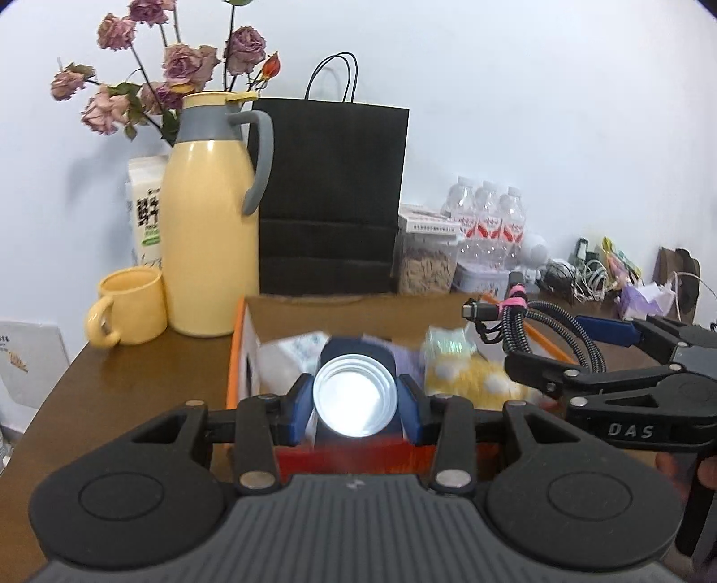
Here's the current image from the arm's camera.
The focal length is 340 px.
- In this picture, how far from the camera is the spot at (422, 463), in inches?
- 8.8 in
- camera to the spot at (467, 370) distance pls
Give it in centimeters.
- 28.5 cm
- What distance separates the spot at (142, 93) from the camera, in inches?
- 14.9 in
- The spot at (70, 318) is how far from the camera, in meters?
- 0.608 m
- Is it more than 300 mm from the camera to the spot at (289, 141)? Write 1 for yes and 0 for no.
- 1
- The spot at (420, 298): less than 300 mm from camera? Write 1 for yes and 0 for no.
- 0
